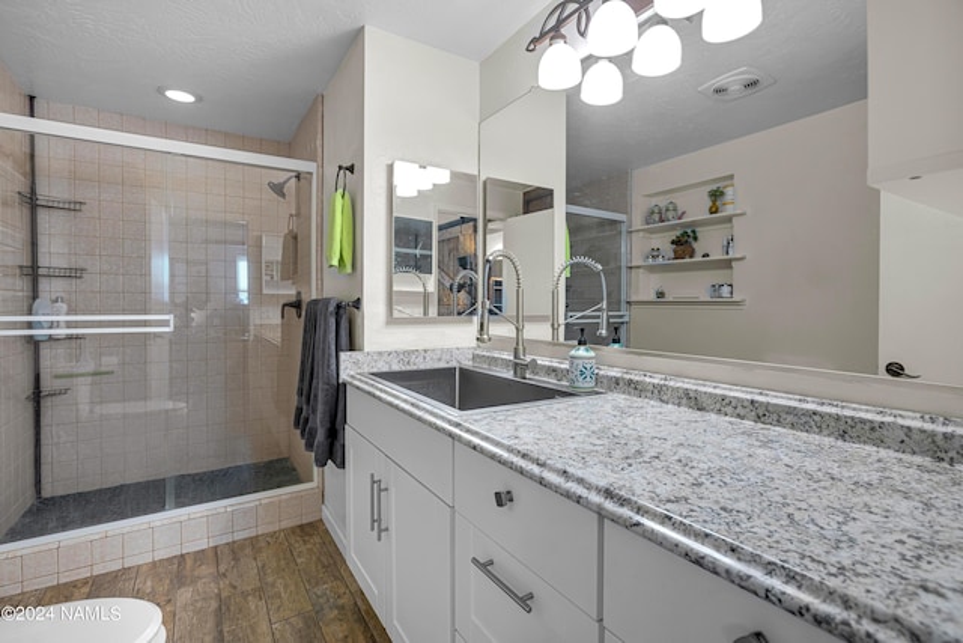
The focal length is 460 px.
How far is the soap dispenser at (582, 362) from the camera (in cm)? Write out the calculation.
Endpoints: (582, 328), (582, 388)
Actual size ~ 19.3 cm
Size in pixels = 388 - 328 = 60 px
Distance = focal length * actual size / size in pixels = 460 * 19.3 / 60 = 148.0 cm
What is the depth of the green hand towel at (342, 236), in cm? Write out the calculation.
Endpoints: (342, 188), (340, 272)
Actual size ~ 37.1 cm
Size in pixels = sqrt((342 - 340)**2 + (272 - 188)**2) = 84 px
Distance = focal length * actual size / size in pixels = 460 * 37.1 / 84 = 203.2 cm
